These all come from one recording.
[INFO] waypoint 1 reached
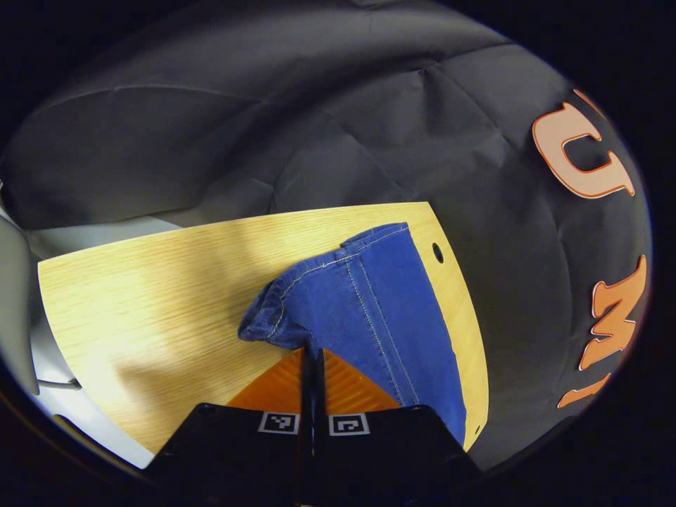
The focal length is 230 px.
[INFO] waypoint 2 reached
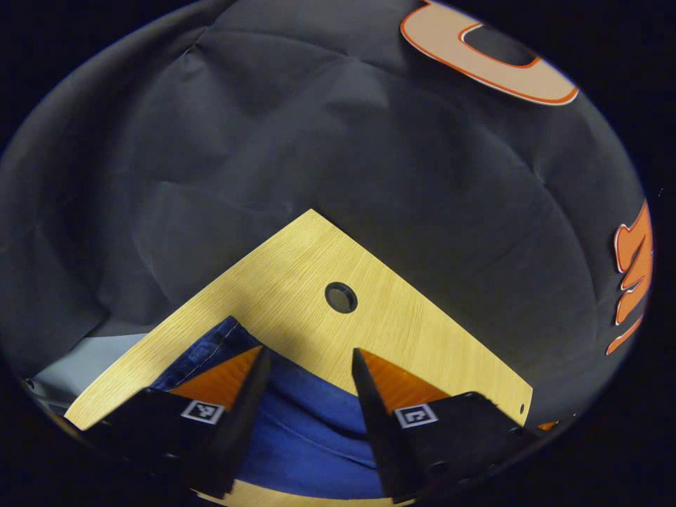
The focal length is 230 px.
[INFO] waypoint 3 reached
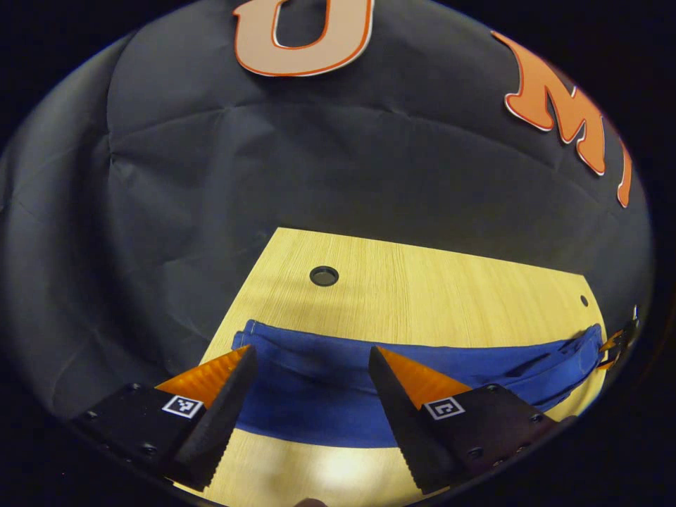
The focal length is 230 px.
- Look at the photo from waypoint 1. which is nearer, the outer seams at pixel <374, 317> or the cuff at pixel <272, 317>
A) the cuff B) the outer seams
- A)
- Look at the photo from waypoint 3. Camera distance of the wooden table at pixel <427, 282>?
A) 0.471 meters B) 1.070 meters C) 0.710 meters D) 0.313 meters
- A)
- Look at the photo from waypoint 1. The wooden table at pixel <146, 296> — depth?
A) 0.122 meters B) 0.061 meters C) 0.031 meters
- A)
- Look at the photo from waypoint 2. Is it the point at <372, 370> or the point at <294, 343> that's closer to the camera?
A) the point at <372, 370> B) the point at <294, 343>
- A)
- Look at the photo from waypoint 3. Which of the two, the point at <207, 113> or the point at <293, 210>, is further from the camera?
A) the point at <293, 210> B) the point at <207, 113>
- A)
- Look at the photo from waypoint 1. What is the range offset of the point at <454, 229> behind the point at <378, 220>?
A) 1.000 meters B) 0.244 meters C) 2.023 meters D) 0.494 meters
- B)
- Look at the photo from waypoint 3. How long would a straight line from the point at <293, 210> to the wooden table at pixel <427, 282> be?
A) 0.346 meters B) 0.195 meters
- A)
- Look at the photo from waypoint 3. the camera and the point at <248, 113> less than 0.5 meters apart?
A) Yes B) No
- A)
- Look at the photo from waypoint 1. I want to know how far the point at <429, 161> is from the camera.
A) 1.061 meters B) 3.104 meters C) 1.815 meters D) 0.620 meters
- D)
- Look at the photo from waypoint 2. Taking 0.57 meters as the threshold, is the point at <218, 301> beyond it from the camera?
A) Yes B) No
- B)
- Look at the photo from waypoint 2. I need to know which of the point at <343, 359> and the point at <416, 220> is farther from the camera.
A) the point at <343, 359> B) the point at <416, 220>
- B)
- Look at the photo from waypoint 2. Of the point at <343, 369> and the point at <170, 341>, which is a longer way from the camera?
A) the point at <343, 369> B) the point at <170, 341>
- A)
